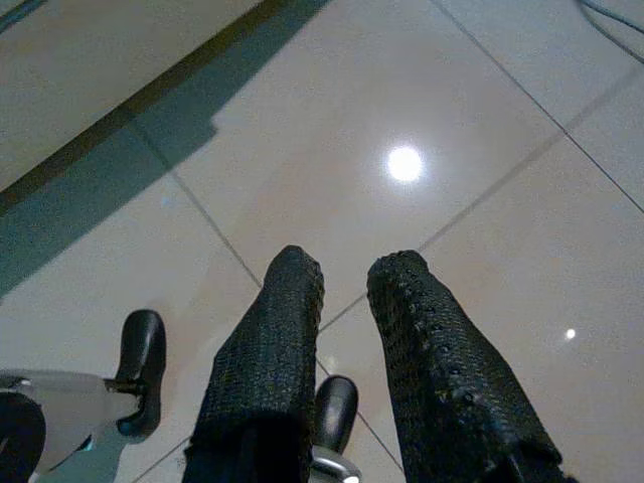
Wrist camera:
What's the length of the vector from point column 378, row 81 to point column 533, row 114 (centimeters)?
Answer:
28.0
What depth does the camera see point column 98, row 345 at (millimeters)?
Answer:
669
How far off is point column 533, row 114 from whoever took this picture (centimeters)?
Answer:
70.9
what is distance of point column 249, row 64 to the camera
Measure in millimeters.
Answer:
744
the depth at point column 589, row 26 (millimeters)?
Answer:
727
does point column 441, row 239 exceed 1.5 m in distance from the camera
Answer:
no
